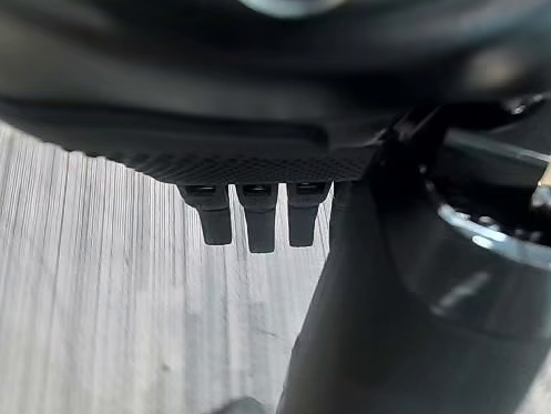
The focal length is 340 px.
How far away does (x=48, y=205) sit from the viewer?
25.29 inches

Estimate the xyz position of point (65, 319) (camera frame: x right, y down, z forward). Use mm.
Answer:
(-353, 190, 581)

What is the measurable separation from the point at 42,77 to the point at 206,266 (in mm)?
596

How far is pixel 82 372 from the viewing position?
55.5cm

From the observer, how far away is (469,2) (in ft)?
0.141

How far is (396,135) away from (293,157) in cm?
2.1

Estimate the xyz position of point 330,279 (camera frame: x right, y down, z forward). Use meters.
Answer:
(0.013, 0.017, 0.079)

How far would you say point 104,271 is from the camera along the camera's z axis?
61.0 cm

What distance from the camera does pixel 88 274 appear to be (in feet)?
1.988

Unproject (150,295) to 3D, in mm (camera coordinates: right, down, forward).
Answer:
(-222, 158, 604)

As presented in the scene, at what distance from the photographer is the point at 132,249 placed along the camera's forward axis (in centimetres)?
62.7

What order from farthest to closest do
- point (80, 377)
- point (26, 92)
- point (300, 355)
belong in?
point (80, 377)
point (300, 355)
point (26, 92)

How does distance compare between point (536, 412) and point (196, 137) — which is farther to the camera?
point (536, 412)

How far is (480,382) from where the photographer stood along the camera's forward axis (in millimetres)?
60

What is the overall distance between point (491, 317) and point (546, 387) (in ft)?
2.475

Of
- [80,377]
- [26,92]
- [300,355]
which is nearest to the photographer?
[26,92]

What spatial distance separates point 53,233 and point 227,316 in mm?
349

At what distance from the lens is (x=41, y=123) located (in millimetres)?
59

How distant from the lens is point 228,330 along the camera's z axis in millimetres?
595

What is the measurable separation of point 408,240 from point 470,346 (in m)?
0.022

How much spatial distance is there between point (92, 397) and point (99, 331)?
10.1 centimetres

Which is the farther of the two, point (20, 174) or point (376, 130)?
point (20, 174)
